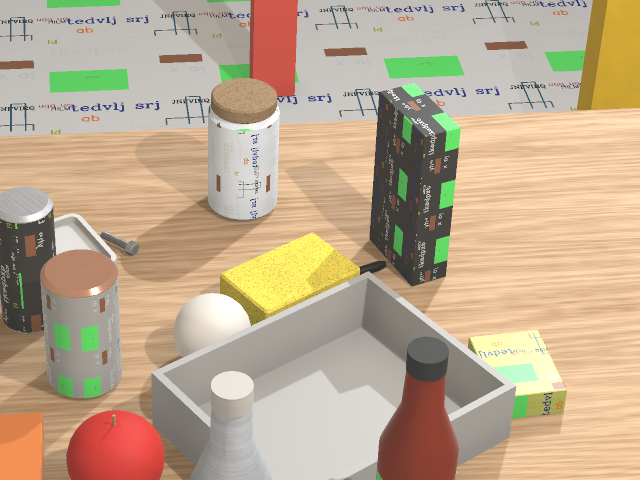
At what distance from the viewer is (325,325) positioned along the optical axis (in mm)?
1599

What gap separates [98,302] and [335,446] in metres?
0.237

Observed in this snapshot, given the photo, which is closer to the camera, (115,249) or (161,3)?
(115,249)

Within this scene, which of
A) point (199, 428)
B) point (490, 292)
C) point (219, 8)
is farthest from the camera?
point (219, 8)

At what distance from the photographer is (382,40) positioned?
365.9 centimetres

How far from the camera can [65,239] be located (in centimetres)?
172.8

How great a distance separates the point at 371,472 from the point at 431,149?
13.17 inches

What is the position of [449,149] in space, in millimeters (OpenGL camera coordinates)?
(119, 83, -1613)

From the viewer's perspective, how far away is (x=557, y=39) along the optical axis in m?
3.690

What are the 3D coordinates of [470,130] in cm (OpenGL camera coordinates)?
(16.5, 12.0, -192.0)

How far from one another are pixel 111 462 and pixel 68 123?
2030mm

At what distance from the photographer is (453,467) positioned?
1307 mm

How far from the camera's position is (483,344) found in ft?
5.196

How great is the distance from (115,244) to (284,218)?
0.574 ft

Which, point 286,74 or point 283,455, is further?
point 286,74

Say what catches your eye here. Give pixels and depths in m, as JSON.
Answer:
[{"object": "ball", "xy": [207, 322], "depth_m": 1.538}, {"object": "can", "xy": [81, 323], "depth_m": 1.490}]

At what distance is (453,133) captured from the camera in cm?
160.4

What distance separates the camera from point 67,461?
1422 mm
